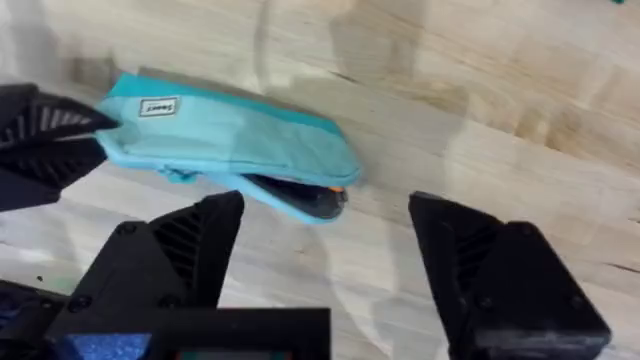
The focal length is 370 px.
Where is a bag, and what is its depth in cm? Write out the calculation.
Pixel: (230, 135)
Edges: (99, 104), (354, 182)
Apparent span = √((354 − 99)² + (182 − 104)²) = 267 px
Actual span ≈ 22.5 cm
Distance = focal length × actual span / apparent span = 370 × 22.5 / 267 = 31.2 cm
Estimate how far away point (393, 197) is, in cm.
39.9
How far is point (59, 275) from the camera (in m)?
0.46
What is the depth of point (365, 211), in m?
0.41
